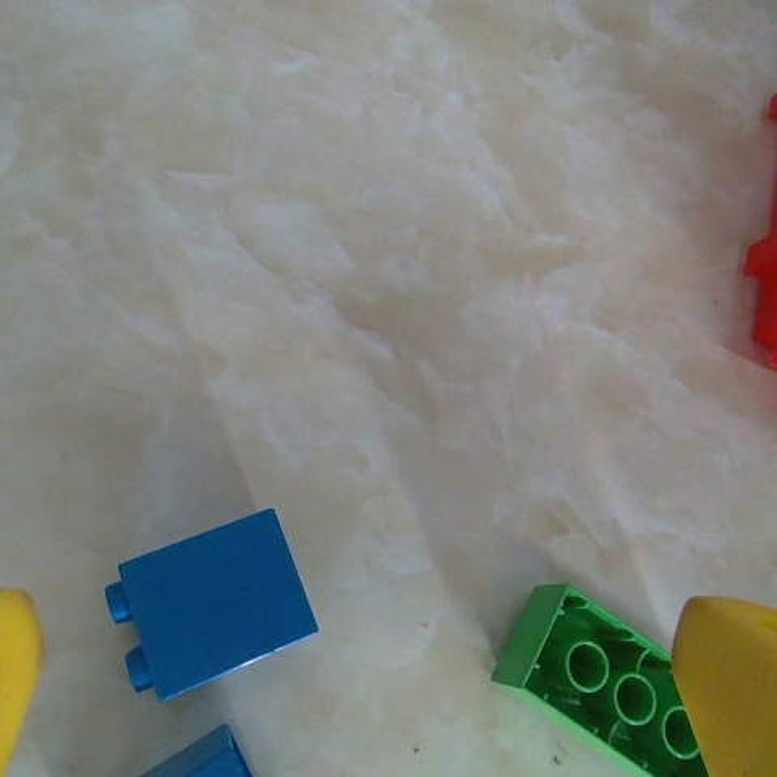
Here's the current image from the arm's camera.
### Along the image's horizontal axis, which side of the green studded plastic brick at (x=573, y=659) do the jaws fall on?
Left.

### Gripper should approach the green studded plastic brick at (x=573, y=659). Up or down in the image?
Down.

### Toward which side of the frame must the small blue studded plastic brick at (x=217, y=599) be moved to get to the green studded plastic brick at (x=573, y=659)? Say left or right.
Right.

